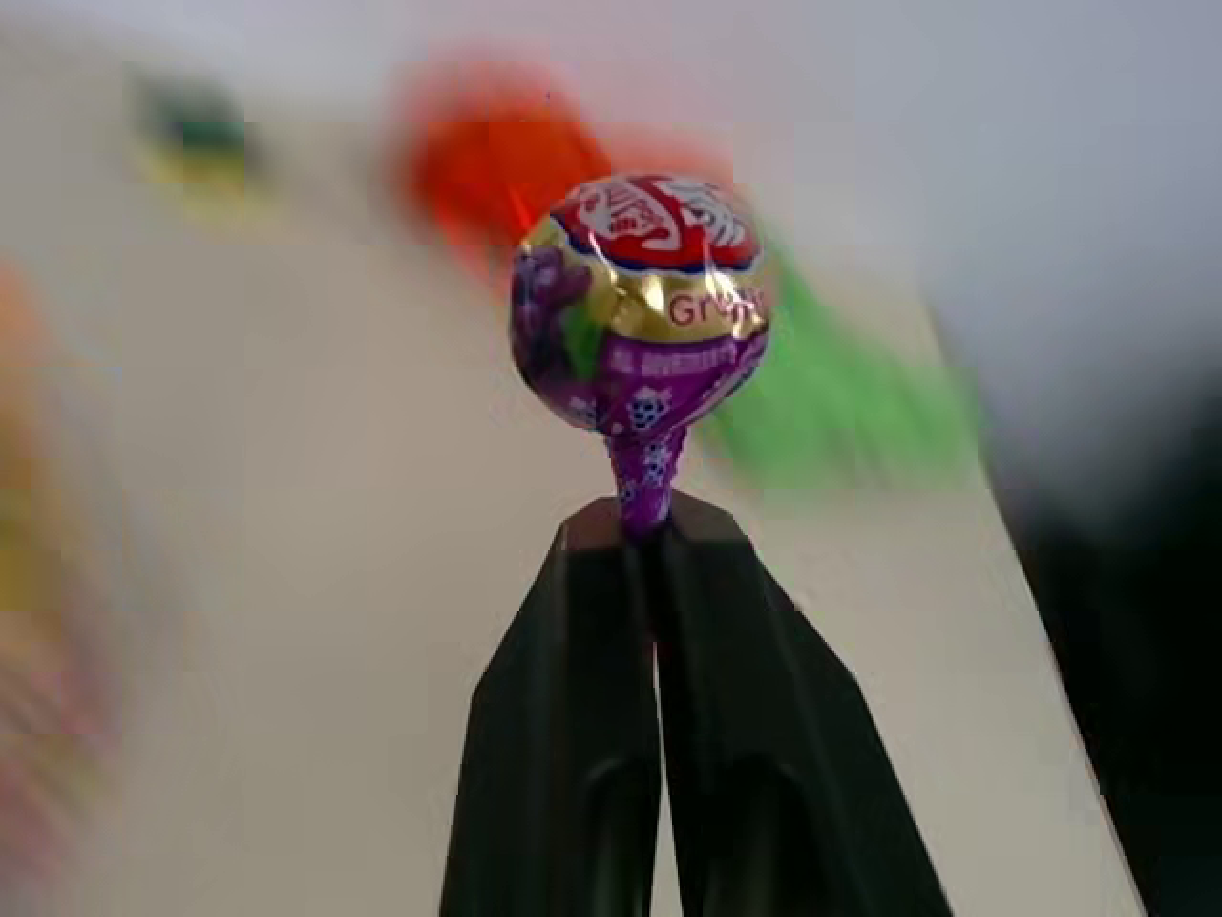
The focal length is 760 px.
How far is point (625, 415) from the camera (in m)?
0.081
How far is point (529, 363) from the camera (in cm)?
8.4
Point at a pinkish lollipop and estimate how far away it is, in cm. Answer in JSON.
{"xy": [642, 277], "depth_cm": 7.8}
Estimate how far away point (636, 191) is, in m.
0.085
